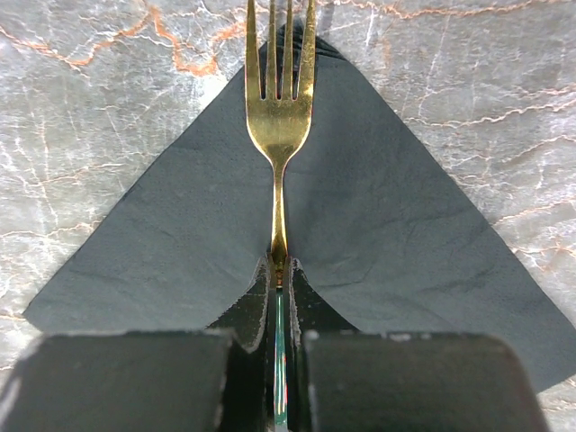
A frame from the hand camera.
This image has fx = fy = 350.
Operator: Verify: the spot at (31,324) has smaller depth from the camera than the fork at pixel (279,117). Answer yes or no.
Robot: no
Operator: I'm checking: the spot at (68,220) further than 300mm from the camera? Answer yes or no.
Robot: no
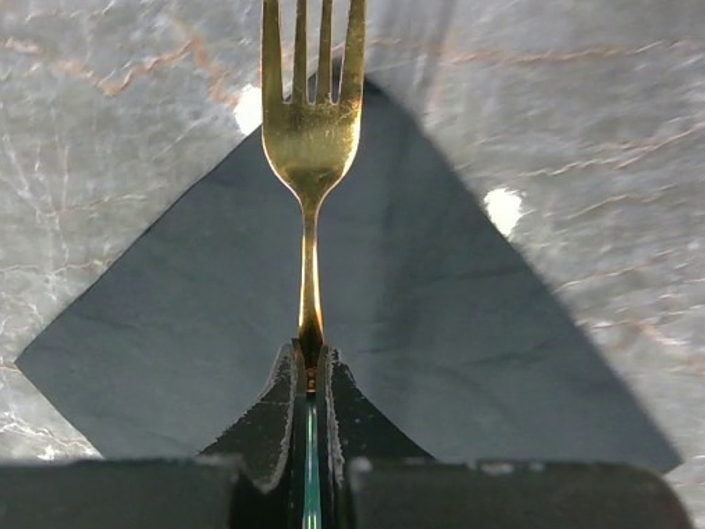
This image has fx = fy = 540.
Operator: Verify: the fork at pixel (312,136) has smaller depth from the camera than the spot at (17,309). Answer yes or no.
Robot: yes
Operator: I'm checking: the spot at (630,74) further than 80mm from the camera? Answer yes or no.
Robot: yes
